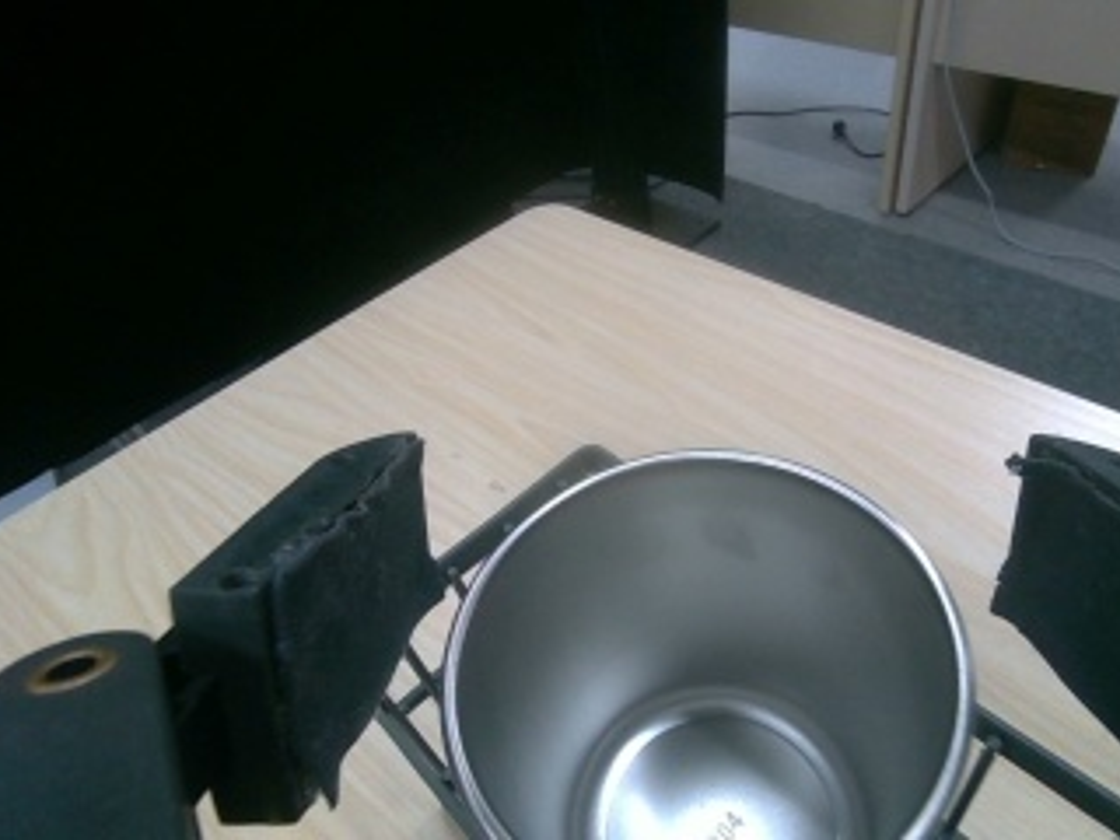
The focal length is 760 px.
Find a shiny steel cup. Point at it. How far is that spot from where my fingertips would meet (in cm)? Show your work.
Where the fingertips would meet: pixel (706, 464), depth ≈ 11.2 cm
Shiny steel cup: pixel (687, 624), depth ≈ 17.3 cm
Forward = object depth - fingertip depth = 17.3 - 11.2 = 6.1 cm
Right of the fingertips ≈ 0.1 cm
Down from the fingertips ≈ 4.0 cm
Straight-line distance = √(forward² + right² + down²) = √(6.1² + 0.1² + 4.0²) = 7.3 cm
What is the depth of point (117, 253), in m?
0.792
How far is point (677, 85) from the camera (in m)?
1.317
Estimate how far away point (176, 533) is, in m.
0.355
